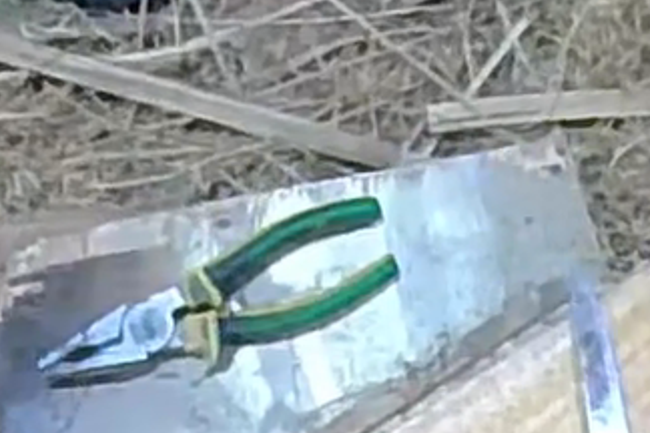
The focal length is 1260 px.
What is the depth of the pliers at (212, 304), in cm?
60.1
